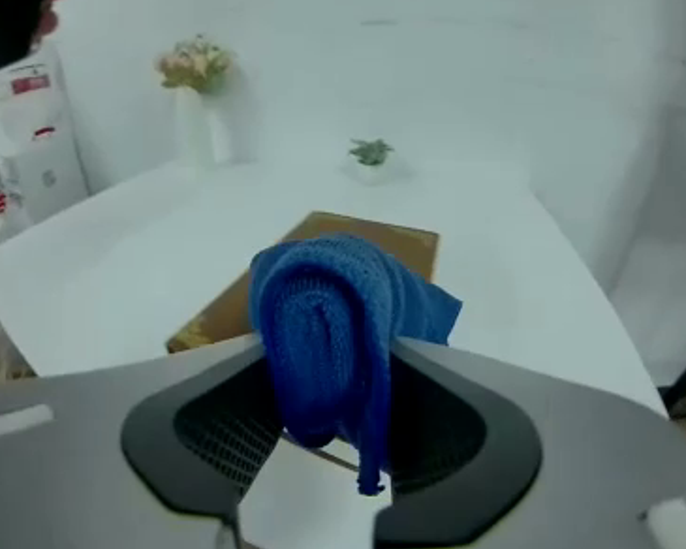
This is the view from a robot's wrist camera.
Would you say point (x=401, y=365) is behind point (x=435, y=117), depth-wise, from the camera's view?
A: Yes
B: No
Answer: B
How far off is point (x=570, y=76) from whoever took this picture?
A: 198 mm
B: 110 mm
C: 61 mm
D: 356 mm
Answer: D
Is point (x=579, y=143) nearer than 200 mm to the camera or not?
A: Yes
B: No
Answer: B
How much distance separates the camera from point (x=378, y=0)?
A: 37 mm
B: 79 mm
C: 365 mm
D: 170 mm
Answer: C
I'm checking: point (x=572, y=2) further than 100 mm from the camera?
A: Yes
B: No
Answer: A
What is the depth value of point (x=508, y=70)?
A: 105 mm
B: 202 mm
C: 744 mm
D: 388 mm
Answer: D
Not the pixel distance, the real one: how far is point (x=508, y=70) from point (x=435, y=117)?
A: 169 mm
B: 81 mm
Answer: A
